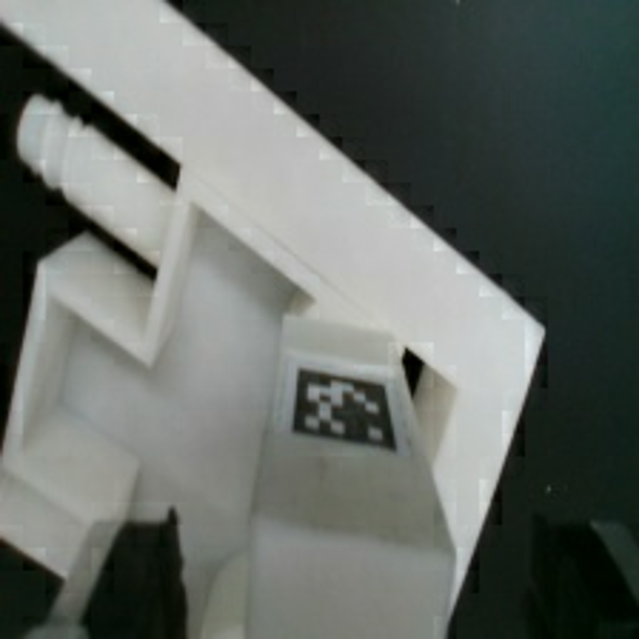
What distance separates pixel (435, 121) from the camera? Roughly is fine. 16 centimetres, roughly.
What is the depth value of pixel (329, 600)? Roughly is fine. Estimated at 7 centimetres.
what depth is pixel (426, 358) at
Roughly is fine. I'd say 14 centimetres.
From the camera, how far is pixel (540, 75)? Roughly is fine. Looks like 16 centimetres.
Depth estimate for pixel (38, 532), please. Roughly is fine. Somewhere near 15 centimetres.
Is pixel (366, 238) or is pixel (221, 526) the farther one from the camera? That's pixel (221, 526).
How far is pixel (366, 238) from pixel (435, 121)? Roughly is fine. Best guess: 4 centimetres.
